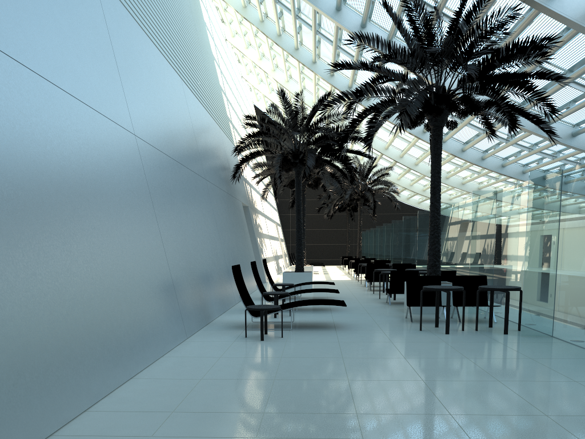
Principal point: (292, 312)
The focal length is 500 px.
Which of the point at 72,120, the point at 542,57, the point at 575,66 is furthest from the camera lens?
the point at 575,66

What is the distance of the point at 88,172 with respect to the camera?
5720 mm

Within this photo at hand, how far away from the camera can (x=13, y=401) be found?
358cm

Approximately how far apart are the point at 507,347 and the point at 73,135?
6316mm

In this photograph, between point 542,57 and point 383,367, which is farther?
point 542,57

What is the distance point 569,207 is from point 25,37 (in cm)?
742

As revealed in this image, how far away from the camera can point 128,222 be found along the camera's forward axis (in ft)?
21.8

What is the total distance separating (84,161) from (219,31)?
2319 cm

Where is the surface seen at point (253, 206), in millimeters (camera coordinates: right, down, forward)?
(-1791, -4856, 22795)

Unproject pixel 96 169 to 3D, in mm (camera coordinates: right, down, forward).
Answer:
(-2345, -1710, 5969)

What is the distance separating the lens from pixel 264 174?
21.6 meters

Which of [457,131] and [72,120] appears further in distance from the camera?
[457,131]

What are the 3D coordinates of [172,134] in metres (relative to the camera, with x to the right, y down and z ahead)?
(-2.46, -3.63, 10.18)

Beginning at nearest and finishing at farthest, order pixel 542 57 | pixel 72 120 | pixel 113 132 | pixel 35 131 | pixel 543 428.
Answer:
pixel 543 428 < pixel 35 131 < pixel 72 120 < pixel 113 132 < pixel 542 57

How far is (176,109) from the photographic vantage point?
1114 cm

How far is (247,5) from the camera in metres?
21.8

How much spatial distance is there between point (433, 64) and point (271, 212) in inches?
899

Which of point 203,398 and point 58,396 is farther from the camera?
point 203,398

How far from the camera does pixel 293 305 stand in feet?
29.7

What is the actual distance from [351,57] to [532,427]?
18.5m

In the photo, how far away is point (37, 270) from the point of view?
13.9 feet

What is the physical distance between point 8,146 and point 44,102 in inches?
43.4

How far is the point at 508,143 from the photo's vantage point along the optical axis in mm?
19084
